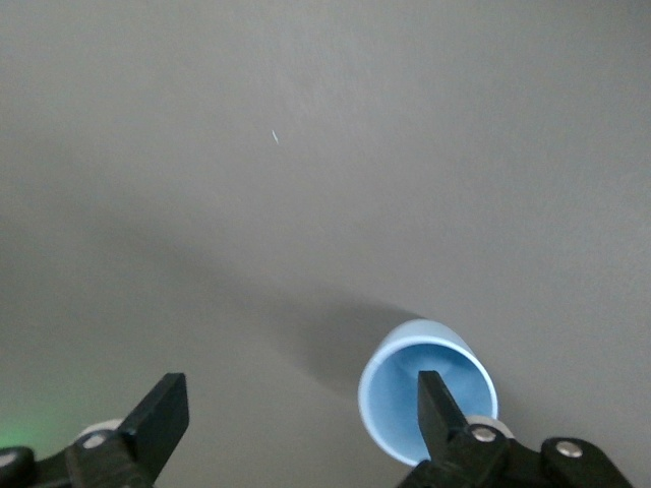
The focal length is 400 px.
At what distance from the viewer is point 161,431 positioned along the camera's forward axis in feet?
0.422

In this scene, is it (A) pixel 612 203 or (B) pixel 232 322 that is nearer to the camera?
(A) pixel 612 203

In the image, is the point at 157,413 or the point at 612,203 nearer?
the point at 157,413

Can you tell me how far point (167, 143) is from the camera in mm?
373

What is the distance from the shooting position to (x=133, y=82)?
37.8cm

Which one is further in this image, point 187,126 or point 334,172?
point 187,126

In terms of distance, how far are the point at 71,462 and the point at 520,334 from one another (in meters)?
0.307

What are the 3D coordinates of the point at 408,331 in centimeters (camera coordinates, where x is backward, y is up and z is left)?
(-29.3, -6.2, -5.9)

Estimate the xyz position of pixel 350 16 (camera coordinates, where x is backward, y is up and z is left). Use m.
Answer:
(-0.333, 0.197, -0.018)

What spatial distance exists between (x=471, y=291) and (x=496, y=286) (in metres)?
0.020

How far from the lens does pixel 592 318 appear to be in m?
0.302

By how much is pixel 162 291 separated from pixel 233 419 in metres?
0.140

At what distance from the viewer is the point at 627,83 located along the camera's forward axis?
29.1 centimetres

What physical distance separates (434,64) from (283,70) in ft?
0.425

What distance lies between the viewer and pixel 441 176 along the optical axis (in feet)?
1.056

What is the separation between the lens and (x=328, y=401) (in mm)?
350

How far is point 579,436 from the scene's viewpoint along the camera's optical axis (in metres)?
0.307
